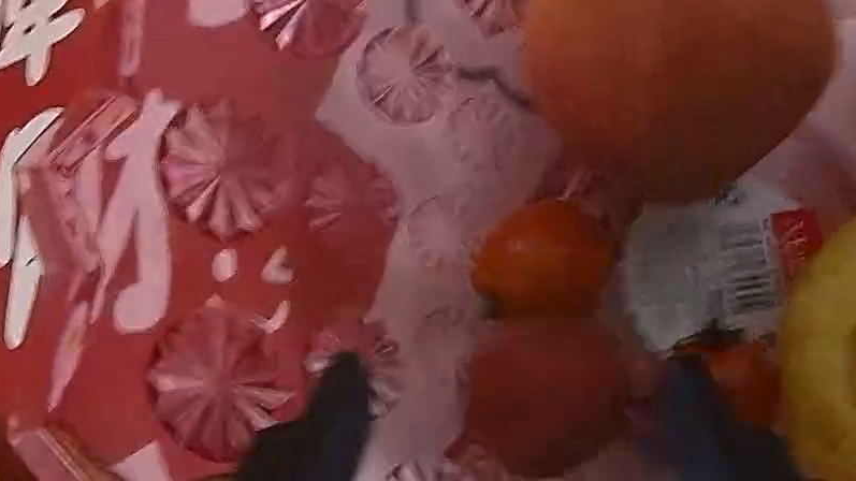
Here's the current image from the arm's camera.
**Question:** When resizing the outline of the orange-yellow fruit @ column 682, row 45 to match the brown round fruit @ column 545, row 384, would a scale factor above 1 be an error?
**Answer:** yes

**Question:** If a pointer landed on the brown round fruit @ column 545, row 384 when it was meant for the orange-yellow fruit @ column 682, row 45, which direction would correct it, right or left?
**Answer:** right

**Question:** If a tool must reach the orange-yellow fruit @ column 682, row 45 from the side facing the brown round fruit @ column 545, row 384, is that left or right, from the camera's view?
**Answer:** left

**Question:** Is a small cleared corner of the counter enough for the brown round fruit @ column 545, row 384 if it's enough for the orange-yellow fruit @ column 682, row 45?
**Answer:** yes

